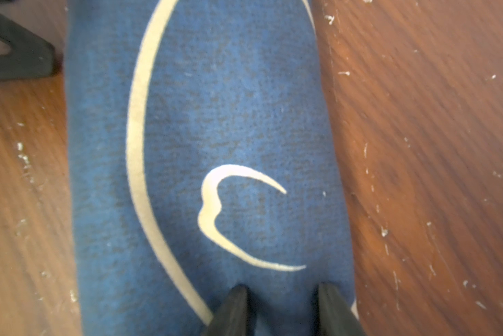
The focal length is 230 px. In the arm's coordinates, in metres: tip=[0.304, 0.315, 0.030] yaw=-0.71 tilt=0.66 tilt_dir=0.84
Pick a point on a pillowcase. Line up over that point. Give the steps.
Pillowcase: pixel (218, 120)
Going straight down, the gripper lands at: (280, 301)
Gap right in the picture ≈ -0.024 m
Gap up in the picture ≈ 0.065 m
Picture right, in the arm's axes = (cos(yaw), sin(yaw)) = (cos(-0.71), sin(-0.71)) = (0.758, -0.652)
Picture up, in the arm's axes = (-sin(yaw), cos(yaw)) = (0.652, 0.758)
Move = gap right × picture right + gap up × picture up = -0.024 × (0.758, -0.652) + 0.065 × (0.652, 0.758) = (0.024, 0.065) m
Target = tip + move = (0.304, 0.315) + (0.024, 0.065) = (0.328, 0.380) m
Distance to move = √(0.024² + 0.065²) = 0.069 m
Lined up before moving (within 0.02 m)? 0.069 ≥ 0.02, so no
